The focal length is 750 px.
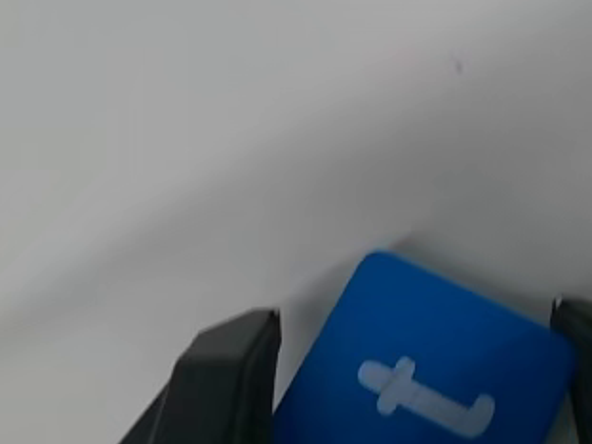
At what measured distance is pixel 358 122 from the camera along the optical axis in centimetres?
12.8

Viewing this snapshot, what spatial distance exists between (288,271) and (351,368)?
0.03 m

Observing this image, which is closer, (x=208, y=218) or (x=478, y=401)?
(x=478, y=401)

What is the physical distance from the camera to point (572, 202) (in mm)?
115

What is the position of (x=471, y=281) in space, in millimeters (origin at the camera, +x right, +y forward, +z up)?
(27, 113, -9)

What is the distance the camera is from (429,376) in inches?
3.69

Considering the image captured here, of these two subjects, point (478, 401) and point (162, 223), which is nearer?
point (478, 401)

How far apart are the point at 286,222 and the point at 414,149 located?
2.4 cm

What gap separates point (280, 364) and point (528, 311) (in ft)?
0.13

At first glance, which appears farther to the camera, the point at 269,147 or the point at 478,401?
the point at 269,147

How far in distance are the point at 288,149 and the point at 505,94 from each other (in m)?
0.04

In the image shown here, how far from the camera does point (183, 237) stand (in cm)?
12.9

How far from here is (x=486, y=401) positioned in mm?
92

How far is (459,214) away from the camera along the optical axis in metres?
0.12

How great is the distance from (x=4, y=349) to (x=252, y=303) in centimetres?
4.5

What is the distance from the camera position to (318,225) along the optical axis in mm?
123

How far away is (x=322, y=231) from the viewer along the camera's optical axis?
0.12 meters

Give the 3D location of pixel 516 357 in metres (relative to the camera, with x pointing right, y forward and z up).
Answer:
(0.028, 0.093, -0.017)

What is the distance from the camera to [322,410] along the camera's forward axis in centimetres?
9.4

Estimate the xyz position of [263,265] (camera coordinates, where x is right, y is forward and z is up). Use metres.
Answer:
(-0.005, 0.123, -0.007)
